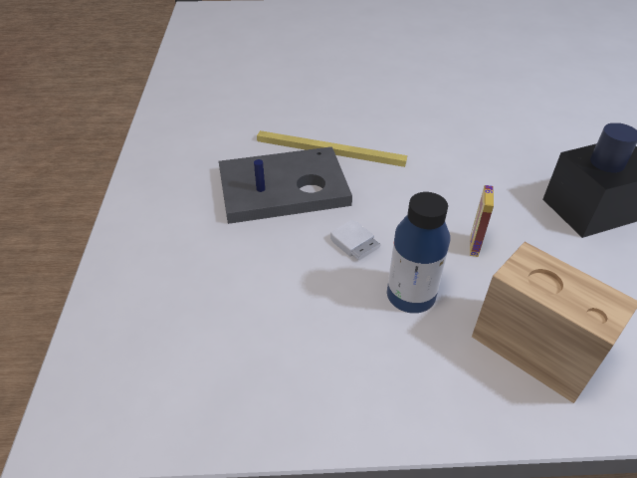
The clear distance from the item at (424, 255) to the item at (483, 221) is 57 mm.
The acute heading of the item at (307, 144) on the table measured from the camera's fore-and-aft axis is 74 deg.
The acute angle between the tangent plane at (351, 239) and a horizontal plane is 0 deg.
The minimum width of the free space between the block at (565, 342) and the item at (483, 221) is 57 mm.
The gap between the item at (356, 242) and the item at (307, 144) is 117 mm.
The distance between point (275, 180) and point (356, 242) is 125 mm.
